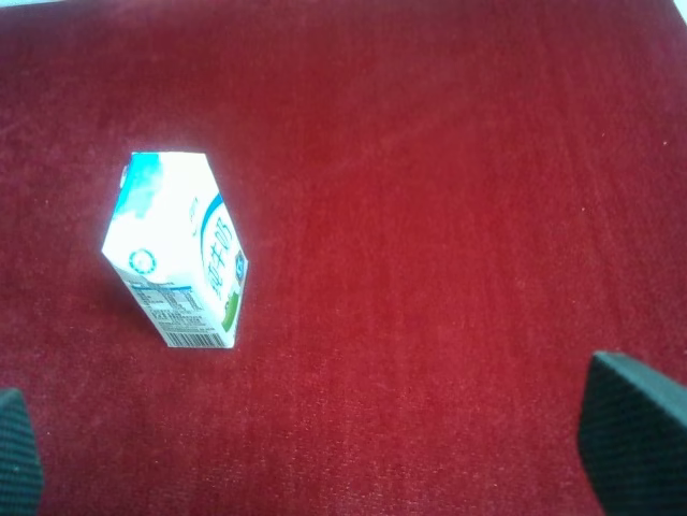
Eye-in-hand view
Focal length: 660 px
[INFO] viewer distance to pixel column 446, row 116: 48.8 cm
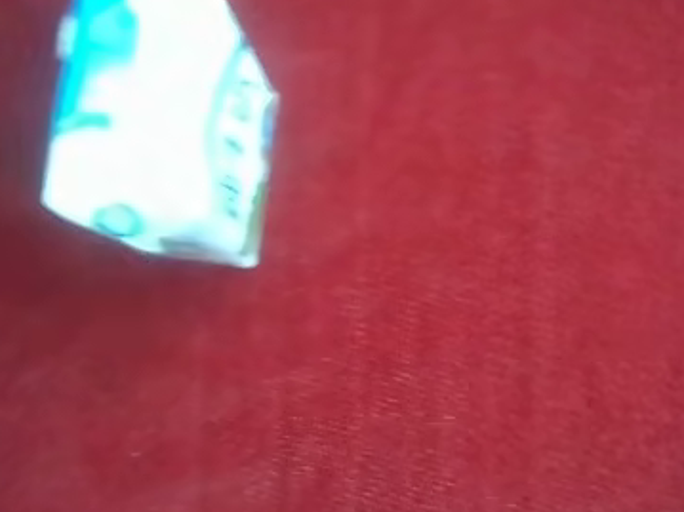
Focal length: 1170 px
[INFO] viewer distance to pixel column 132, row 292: 40.6 cm
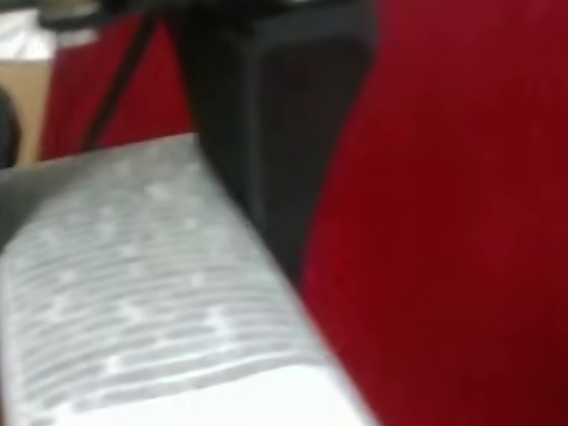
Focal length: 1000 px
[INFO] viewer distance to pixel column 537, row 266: 47.8 cm
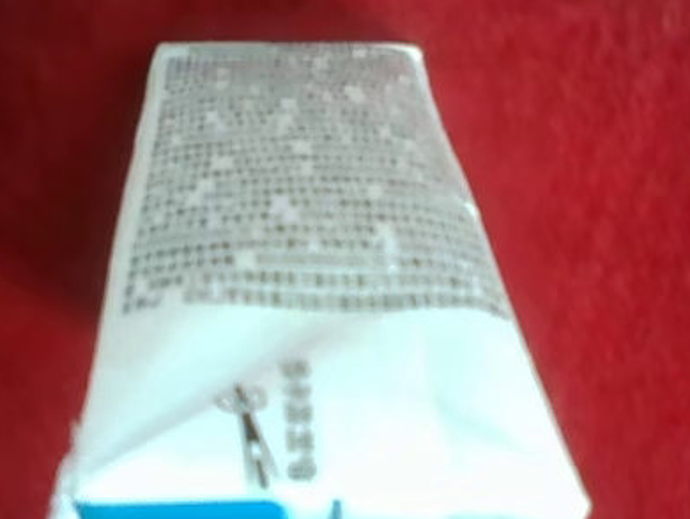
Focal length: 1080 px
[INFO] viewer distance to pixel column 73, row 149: 18.1 cm
